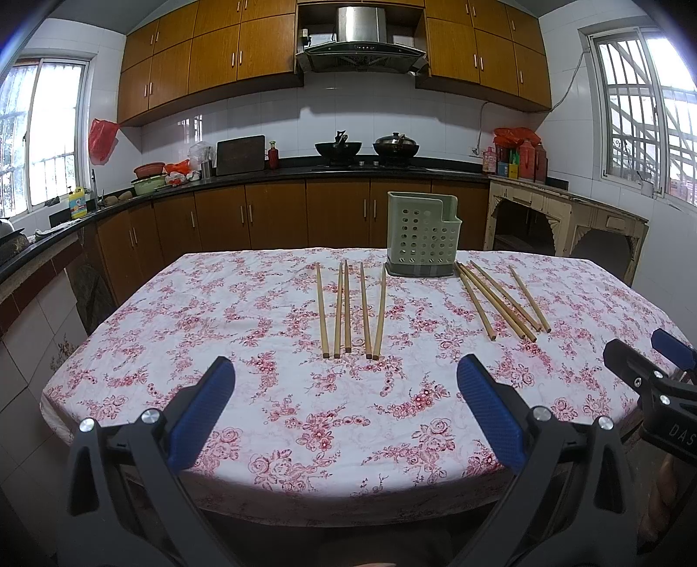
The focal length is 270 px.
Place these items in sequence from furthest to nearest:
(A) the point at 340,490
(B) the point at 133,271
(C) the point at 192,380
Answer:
(B) the point at 133,271, (C) the point at 192,380, (A) the point at 340,490

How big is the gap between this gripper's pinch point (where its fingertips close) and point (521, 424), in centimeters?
8.8

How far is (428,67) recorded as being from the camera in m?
1.33

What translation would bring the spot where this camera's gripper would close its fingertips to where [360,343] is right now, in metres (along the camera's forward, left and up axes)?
(0.185, -0.015, -0.035)

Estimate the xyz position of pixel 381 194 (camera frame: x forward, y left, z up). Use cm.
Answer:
(154.1, -20.3, 54.4)

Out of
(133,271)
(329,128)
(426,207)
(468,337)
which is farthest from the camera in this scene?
(329,128)

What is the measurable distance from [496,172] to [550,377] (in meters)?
2.17

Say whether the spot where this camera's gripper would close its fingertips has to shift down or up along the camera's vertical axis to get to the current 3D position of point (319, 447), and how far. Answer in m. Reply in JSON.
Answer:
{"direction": "down", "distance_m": 0.098}

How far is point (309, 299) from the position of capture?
0.41m

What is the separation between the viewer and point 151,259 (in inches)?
60.03

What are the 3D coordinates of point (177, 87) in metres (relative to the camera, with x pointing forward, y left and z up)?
(1.287, 1.276, 1.478)

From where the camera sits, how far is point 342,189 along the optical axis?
59.97 inches

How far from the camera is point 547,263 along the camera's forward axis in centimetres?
57.0

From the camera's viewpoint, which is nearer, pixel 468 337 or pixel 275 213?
pixel 468 337

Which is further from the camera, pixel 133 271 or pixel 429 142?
pixel 429 142

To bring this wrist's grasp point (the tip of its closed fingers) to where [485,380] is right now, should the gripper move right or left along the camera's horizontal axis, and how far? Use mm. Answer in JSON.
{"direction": "right", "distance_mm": 54}

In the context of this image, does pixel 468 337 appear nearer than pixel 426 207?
Yes

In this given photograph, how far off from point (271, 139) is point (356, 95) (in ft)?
2.50

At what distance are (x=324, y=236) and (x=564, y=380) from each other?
1.54 metres

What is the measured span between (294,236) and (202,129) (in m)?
1.38

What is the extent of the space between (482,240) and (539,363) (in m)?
1.62

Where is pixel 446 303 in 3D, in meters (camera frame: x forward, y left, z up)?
(0.393, -0.152, -0.029)

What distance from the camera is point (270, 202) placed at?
1.54 m

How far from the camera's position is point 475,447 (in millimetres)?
178

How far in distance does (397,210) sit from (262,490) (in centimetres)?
42.3

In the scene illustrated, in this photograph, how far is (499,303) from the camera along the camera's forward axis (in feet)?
1.27

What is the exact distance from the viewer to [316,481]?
0.527 ft
